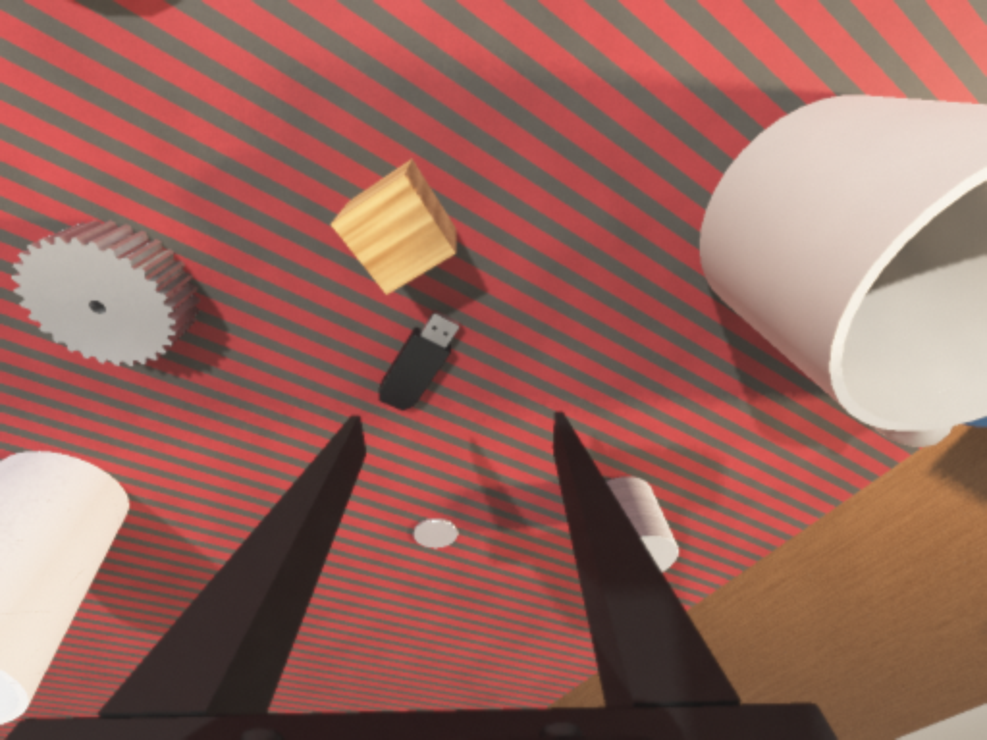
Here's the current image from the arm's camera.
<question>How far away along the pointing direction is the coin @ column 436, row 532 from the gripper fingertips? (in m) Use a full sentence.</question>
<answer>Counting only the direction the gripper points, the coin @ column 436, row 532 is ahead of the jaw tips by 0.092 meters.</answer>
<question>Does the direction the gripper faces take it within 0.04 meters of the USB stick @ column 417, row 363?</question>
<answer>Yes.</answer>
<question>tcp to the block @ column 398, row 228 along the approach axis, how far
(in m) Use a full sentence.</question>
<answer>Along the tool axis, the block @ column 398, row 228 sits beyond the tool tip by 0.039 meters.</answer>
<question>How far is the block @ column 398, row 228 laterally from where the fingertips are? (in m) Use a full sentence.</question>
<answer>The arm's lateral step to align the jaws with the block @ column 398, row 228 is 0.020 meters left.</answer>
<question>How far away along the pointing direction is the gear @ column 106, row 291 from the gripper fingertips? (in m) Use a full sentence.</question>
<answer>The axial distance from the jaws to the gear @ column 106, row 291 is 0.045 meters.</answer>
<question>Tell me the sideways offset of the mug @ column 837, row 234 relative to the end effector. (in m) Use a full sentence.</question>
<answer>The left-right offset of the mug @ column 837, row 234 with respect to the end effector is 0.098 meters right.</answer>
